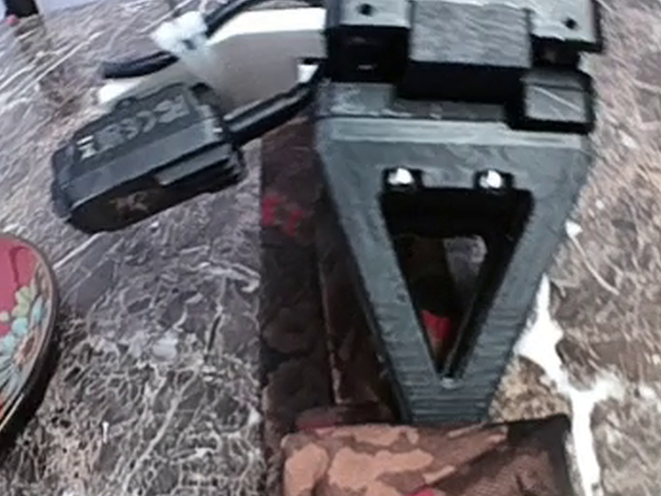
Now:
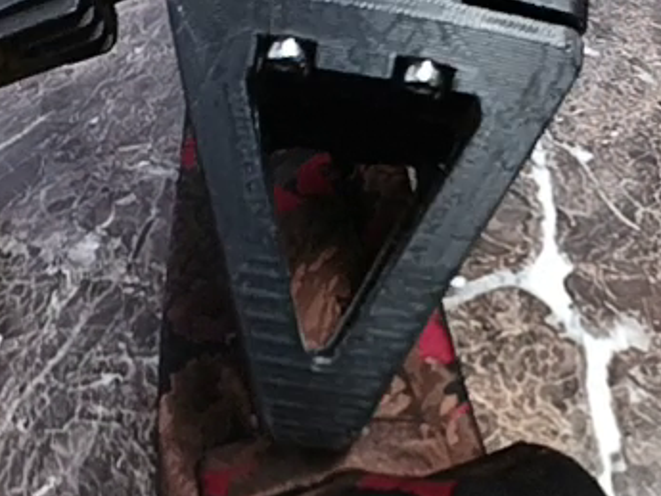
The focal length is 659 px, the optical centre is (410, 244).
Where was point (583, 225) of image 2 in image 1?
[571, 294]
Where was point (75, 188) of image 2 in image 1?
[149, 290]
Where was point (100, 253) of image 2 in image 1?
[180, 348]
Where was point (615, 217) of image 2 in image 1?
[599, 284]
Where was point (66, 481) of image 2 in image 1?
out of view
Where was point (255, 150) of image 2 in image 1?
moved
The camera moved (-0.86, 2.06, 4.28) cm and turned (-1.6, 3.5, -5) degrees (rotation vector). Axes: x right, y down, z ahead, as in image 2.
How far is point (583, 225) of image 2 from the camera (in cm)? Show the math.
In image 1: (571, 294)
Lens distortion: small
Without the rotation = (571, 294) rotated by (1.6, -3.5, 5) degrees = (525, 287)
Shift in y = 287 - 225 = 62 px
Pixels from centre = 287 - 244 = 43 px
Depth = (focal length * move down - pixels from centre * move ahead) / shift = (659 * 2.06 - 43 * 4.28) / 62 = (1357.54 - 184.04) / 62 = 1173.5 / 62 = 18.9 cm
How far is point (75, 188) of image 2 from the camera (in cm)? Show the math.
In image 1: (149, 290)
Lens distortion: too large to triangulate
Estimated depth: about 20.2 cm
